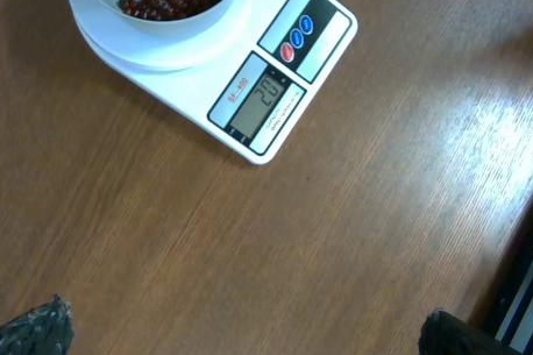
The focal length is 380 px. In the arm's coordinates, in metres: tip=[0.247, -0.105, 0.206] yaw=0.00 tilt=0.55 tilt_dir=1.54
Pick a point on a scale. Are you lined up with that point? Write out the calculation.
Scale: at (236, 73)
Spot straight below the gripper: (245, 260)
Gap right in the image ≈ -0.009 m
Gap up in the image ≈ 0.150 m
Image right, in the arm's axes = (cos(yaw), sin(yaw)) = (cos(0.00), sin(0.00)) = (1.000, 0.000)
Image up, in the arm's axes = (-sin(yaw), cos(yaw)) = (0.000, 1.000)
Move = gap right * image right + gap up * image up = -0.009 * (1.000, 0.000) + 0.150 * (0.000, 1.000) = (-0.009, 0.150) m
Goal = tip + move = (0.247, -0.105) + (-0.009, 0.150) = (0.238, 0.045) m
Distance to move = sqrt((-0.009)^2 + 0.150^2) = 0.150 m
Lined up (within 0.02 m)? 0.150 >= 0.02, so no
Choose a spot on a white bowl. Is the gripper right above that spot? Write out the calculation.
White bowl: at (185, 27)
Spot straight below the gripper: (245, 260)
Gap right in the image ≈ -0.042 m
Gap up in the image ≈ 0.158 m
Image right, in the arm's axes = (cos(yaw), sin(yaw)) = (cos(0.00), sin(0.00)) = (1.000, 0.000)
Image up, in the arm's axes = (-sin(yaw), cos(yaw)) = (0.000, 1.000)
Move = gap right * image right + gap up * image up = -0.042 * (1.000, 0.000) + 0.158 * (0.000, 1.000) = (-0.042, 0.158) m
Goal = tip + move = (0.247, -0.105) + (-0.042, 0.158) = (0.205, 0.053) m
Distance to move = sqrt((-0.042)^2 + 0.158^2) = 0.163 m
Lined up (within 0.02 m)? 0.163 >= 0.02, so no
